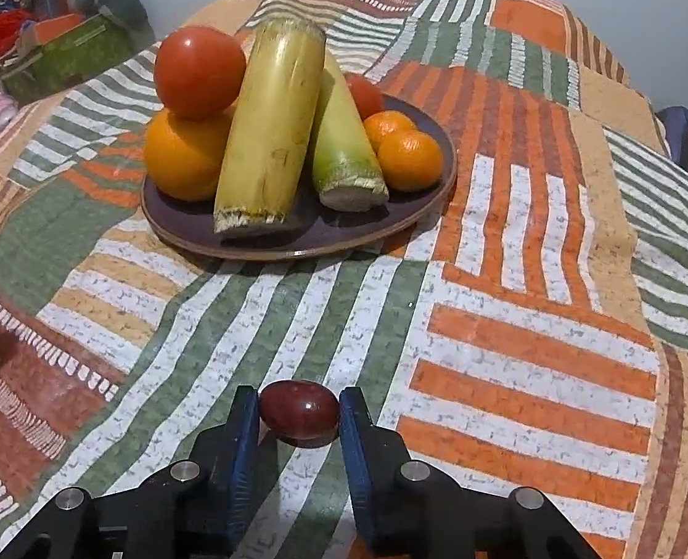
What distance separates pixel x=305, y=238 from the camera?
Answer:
17.2 centimeters.
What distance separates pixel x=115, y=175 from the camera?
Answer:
25.1 centimeters.
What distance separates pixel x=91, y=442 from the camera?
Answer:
11.0 centimeters.
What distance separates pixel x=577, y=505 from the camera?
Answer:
10.4 centimeters.
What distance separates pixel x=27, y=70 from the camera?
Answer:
92.4 centimeters.
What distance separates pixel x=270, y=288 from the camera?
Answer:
16.5 centimeters.
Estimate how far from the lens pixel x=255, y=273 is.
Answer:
17.2 centimeters.
